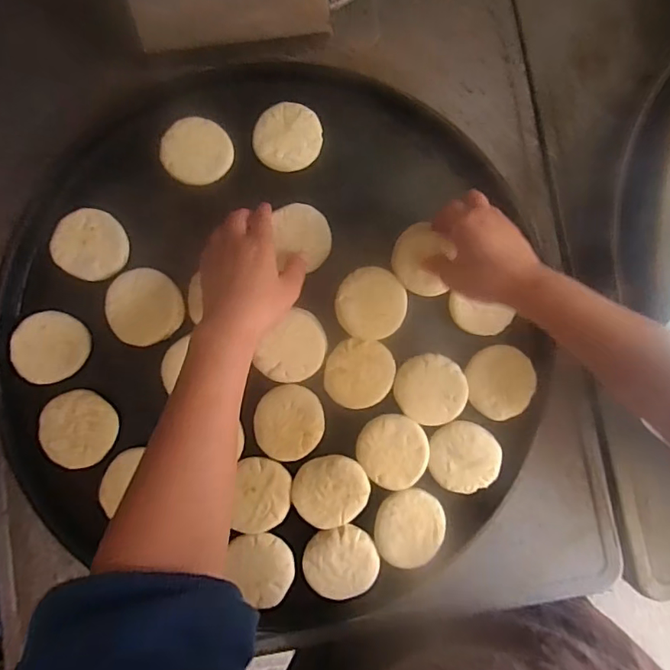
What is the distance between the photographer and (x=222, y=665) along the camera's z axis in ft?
0.969

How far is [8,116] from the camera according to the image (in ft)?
1.755

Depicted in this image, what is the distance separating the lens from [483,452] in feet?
1.620

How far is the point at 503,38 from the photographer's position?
0.527 m

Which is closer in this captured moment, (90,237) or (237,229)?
(237,229)

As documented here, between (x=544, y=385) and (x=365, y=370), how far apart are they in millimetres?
184

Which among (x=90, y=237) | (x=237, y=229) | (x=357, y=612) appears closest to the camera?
(x=237, y=229)

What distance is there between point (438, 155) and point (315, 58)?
178mm

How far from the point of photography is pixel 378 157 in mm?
511

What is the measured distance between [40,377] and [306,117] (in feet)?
1.188

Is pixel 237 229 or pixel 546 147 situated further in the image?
pixel 546 147

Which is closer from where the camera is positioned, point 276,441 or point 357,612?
point 276,441

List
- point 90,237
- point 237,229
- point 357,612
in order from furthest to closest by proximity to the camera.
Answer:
point 357,612, point 90,237, point 237,229

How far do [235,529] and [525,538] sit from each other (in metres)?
0.300

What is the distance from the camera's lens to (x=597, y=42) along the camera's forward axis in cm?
52.0

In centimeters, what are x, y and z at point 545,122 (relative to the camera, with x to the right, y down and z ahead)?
(24.5, -24.7, 53.7)

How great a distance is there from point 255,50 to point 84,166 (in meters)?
0.218

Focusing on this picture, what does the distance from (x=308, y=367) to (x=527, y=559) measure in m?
0.315

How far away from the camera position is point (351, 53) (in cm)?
52.0

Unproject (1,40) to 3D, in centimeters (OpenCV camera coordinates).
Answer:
(-36.2, -32.3, 52.4)

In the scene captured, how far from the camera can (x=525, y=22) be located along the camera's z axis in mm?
529

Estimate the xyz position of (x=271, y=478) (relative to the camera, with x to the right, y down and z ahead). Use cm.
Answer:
(-5.9, 13.4, 49.8)

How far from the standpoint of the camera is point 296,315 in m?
0.479
